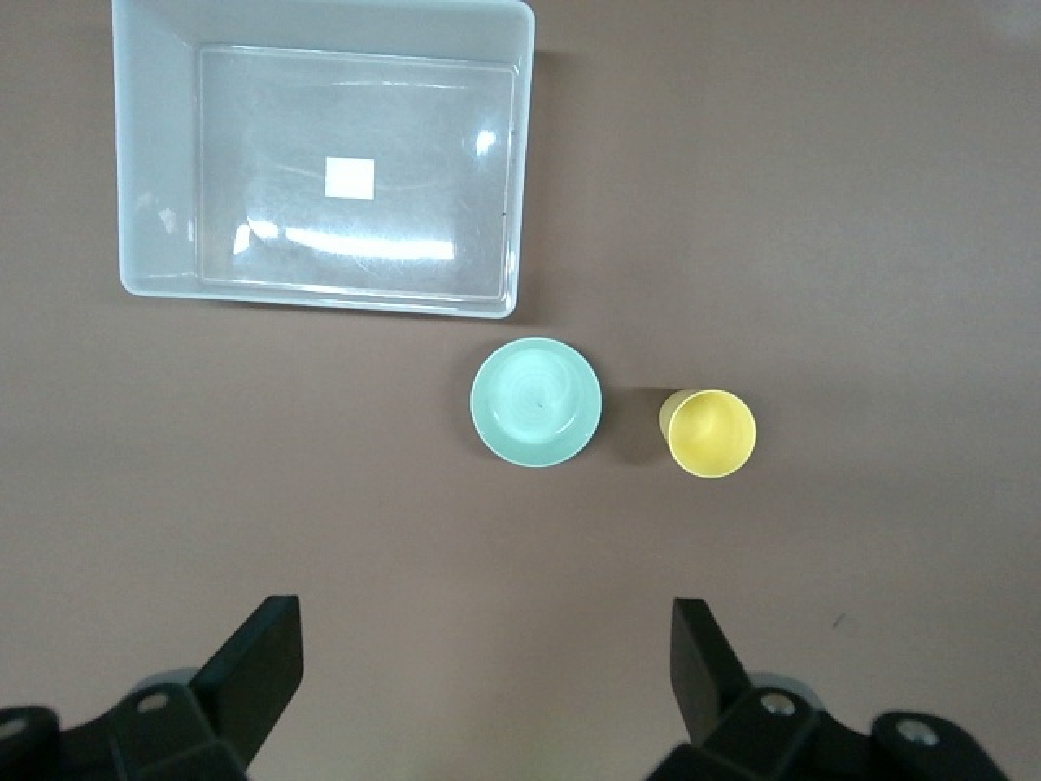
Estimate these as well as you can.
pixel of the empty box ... 160,197
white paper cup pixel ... White paper cup not visible.
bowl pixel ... 537,402
